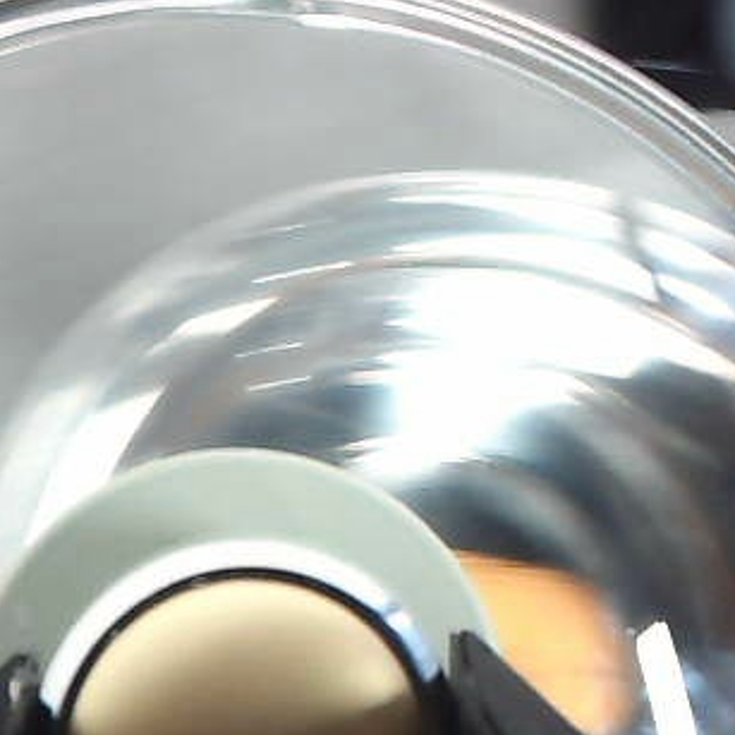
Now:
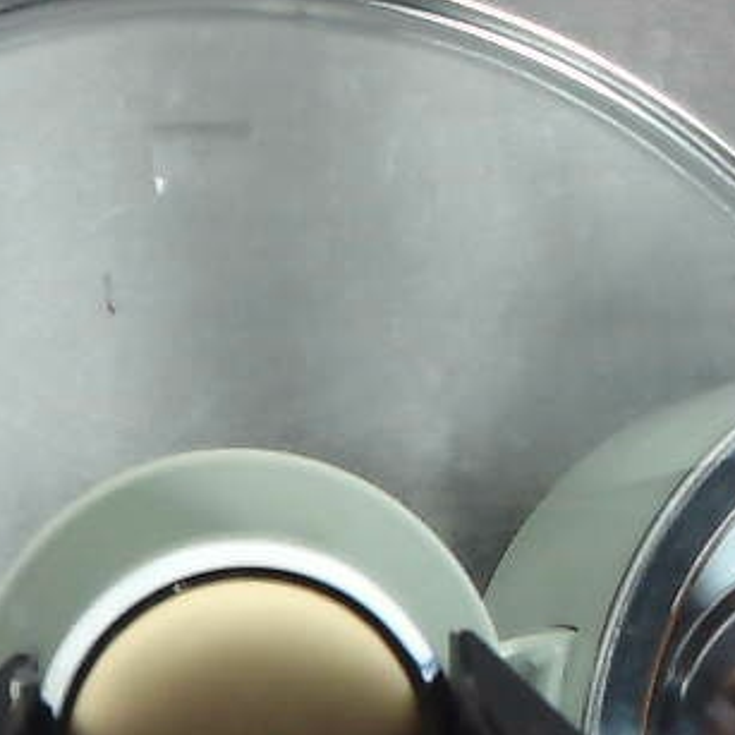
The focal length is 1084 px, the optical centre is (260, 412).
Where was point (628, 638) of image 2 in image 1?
hidden
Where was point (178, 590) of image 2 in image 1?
moved
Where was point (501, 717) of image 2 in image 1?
on the gripper
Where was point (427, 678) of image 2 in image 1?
on the gripper
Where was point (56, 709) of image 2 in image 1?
on the gripper
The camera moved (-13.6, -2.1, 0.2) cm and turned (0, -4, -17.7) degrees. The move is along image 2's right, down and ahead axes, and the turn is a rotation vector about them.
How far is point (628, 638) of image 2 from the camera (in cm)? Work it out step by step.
Match in image 1: hidden, so can't triangulate
Estimated depth ≈ 26.7 cm
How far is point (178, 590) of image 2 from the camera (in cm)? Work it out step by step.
Match in image 1: it moved, so can't triangulate
Estimated depth ≈ 10.6 cm
